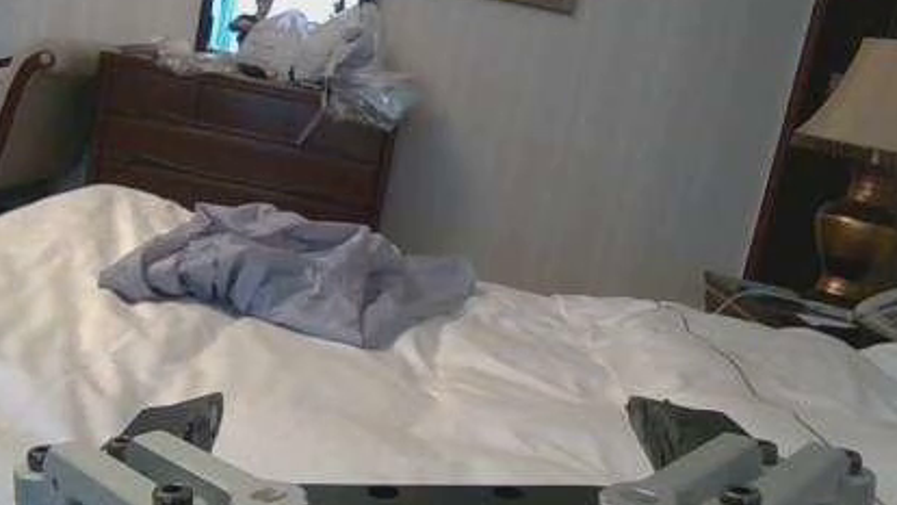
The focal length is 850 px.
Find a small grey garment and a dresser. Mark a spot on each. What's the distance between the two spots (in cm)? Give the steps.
Small grey garment: pixel (334, 280), depth: about 124.4 cm
Dresser: pixel (200, 135), depth: about 322.2 cm
Difference in the image plane: about 74.3 cm
Depth difference = 322.2 - 124.4 = 197.8 cm
Straight-line distance = sqrt(difference in the image plane^2 + depth difference^2) = sqrt(74.3^2 + 197.8^2) = 211.3 cm
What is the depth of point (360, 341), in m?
1.148
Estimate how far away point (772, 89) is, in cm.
355.2
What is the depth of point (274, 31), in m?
3.395
